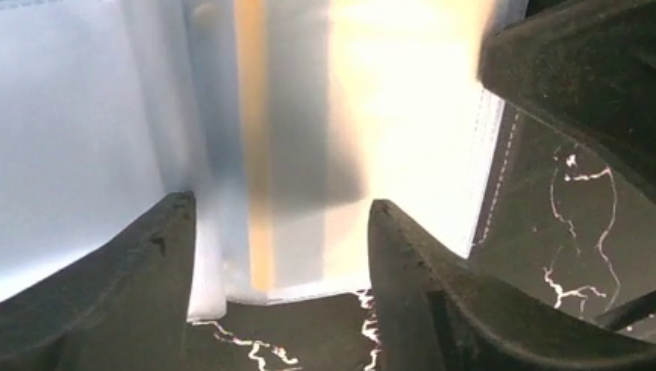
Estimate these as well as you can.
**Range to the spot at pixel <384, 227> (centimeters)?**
12.8 cm

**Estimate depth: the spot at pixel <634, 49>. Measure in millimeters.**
113 mm

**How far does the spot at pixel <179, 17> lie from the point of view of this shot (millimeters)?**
124 mm

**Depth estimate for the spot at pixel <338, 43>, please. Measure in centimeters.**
13.8 cm

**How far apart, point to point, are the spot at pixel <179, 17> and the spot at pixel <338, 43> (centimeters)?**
3.4 cm

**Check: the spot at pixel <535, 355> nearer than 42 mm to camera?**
Nope

